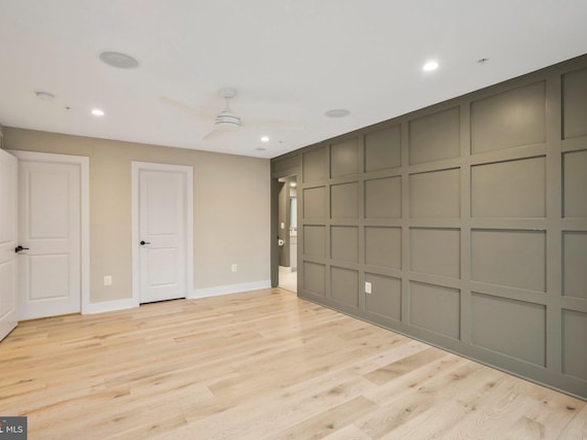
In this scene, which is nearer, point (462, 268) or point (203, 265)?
point (462, 268)

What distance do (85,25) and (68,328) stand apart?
342 centimetres

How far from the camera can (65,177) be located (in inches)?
160

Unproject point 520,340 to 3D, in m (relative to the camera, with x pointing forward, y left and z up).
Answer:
(2.58, -1.89, -1.01)

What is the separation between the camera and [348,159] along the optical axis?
13.7ft

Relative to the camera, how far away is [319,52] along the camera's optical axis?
2160mm

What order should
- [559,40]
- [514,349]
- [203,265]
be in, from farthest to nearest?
[203,265]
[514,349]
[559,40]

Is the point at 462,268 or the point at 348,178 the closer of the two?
the point at 462,268

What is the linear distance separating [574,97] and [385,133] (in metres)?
1.70

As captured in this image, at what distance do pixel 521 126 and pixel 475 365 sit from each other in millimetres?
2121

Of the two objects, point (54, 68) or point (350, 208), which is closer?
point (54, 68)

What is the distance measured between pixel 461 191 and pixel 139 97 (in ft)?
10.5

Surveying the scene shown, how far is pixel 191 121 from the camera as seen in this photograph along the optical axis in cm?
354

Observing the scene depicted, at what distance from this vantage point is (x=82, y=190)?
163 inches

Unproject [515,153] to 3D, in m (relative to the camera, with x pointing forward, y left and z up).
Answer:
(2.59, -1.85, 0.56)

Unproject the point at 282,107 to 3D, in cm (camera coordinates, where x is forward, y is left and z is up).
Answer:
(318, 12, 118)

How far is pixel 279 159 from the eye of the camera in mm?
5545

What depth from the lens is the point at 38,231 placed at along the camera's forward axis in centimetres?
391

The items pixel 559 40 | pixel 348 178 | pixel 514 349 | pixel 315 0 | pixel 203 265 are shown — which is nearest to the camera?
pixel 315 0

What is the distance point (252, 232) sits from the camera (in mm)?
5602

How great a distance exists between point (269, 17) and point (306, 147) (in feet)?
10.2

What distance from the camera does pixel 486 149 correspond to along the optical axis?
2.79m

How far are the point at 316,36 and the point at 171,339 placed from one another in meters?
3.22
